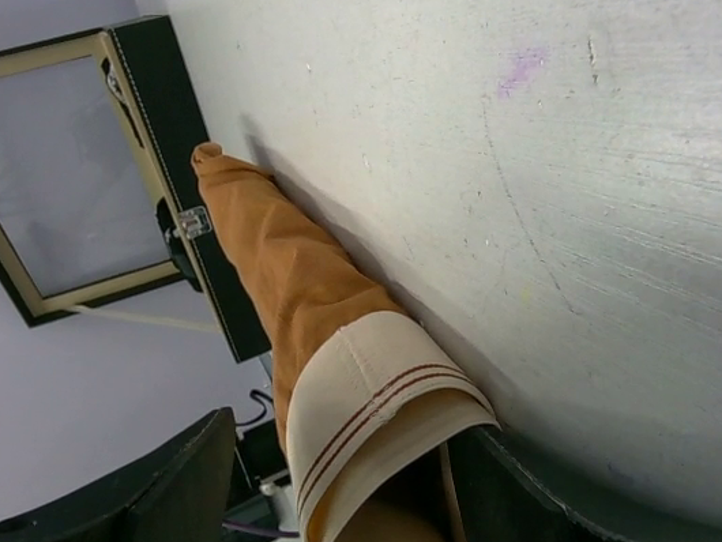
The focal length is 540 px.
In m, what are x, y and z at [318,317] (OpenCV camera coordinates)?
(-0.013, 0.015, 0.165)

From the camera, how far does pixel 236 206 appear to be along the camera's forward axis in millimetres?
244

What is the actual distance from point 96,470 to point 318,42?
916 mm

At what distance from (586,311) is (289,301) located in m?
0.11

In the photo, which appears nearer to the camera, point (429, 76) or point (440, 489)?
point (429, 76)

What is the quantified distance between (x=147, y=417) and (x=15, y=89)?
0.52m

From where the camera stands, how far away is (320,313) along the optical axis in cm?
16.5

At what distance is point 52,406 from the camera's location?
0.80 m

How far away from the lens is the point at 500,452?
0.10m

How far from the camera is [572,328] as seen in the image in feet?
0.31

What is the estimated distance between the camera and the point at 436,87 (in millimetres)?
106

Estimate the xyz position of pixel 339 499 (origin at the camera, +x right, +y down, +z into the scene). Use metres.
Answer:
(-0.005, 0.055, 0.127)

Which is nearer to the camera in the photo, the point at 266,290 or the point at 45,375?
the point at 266,290

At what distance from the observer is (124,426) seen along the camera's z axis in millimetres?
857

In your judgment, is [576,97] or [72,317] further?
[72,317]

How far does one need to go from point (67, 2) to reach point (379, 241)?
0.69 m

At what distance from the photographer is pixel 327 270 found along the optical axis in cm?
18.0

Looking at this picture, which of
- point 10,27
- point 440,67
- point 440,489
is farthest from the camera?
point 10,27

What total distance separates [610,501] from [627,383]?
1.9 cm

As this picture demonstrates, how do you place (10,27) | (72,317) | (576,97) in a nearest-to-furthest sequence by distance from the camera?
(576,97) → (10,27) → (72,317)

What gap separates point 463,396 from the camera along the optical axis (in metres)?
0.13

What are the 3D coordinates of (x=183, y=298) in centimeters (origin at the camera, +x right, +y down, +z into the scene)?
(-27.5, 4.3, 82.1)
